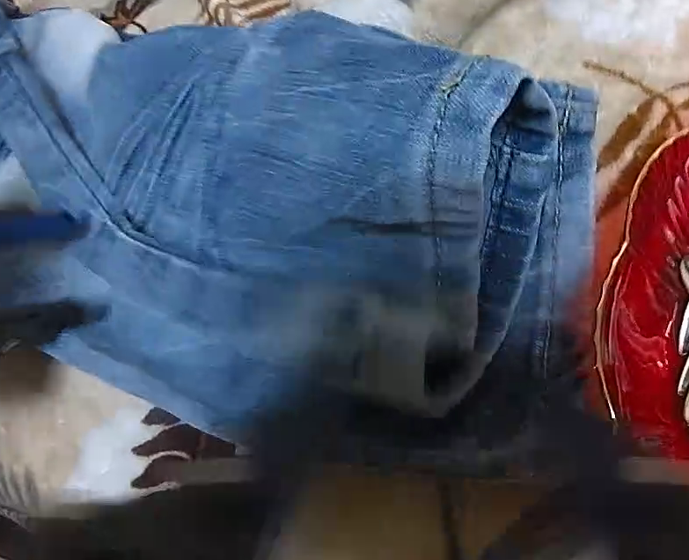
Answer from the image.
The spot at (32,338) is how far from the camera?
Its depth is about 20.4 cm.

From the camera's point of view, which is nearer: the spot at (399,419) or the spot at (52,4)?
The nearer one is the spot at (399,419).

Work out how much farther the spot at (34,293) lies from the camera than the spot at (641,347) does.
Roughly 5.7 cm.

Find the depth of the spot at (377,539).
It's about 17.0 cm away.

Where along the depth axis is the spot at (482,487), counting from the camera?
Depth: 16.4 cm.

